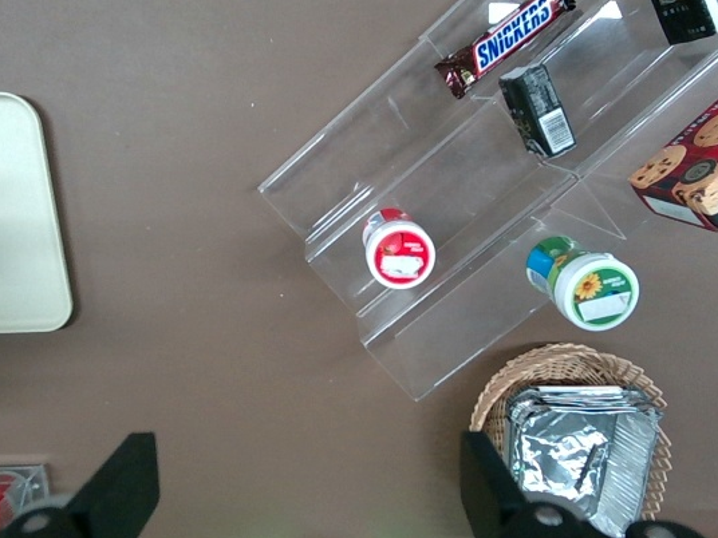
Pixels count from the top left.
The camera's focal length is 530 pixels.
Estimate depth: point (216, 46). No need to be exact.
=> 20 inches
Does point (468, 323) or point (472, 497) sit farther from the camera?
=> point (468, 323)
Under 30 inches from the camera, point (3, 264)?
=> yes
